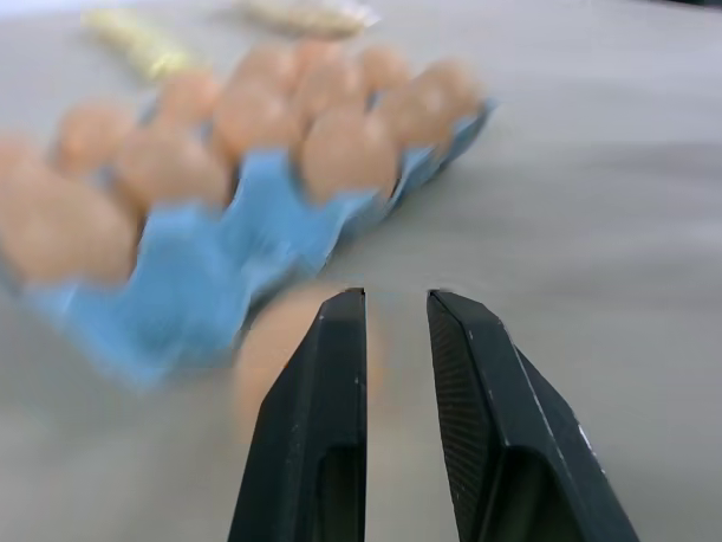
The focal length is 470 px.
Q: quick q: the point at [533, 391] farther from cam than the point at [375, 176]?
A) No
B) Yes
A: A
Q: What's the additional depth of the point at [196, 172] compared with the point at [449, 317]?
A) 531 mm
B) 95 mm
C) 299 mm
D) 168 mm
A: B
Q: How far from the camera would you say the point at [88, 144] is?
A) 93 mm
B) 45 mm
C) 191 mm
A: C
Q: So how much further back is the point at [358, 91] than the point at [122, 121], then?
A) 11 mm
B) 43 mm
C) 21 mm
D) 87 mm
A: B
